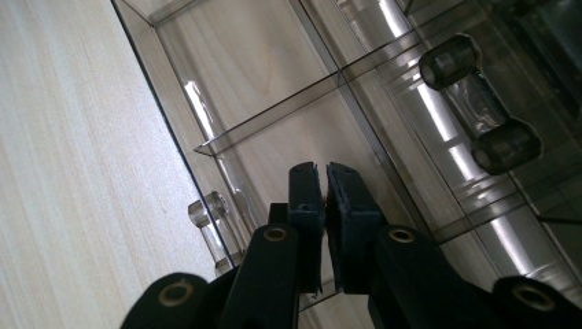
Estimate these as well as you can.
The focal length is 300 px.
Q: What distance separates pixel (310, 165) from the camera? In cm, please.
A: Pixel (310, 165) lies at roughly 9.8 centimeters from the camera.
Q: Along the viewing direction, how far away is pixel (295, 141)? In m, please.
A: The estimated depth of pixel (295, 141) from the camera is 0.132 meters.
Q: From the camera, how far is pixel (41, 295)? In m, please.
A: In this image, the depth of pixel (41, 295) is roughly 0.139 meters.
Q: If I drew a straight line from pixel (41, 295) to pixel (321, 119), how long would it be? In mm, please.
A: The segment joining pixel (41, 295) and pixel (321, 119) has a length of 154 millimeters.
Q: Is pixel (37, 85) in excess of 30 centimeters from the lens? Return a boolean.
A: False
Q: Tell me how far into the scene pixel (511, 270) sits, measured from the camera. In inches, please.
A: Pixel (511, 270) appears at a camera distance of 4.6 inches.
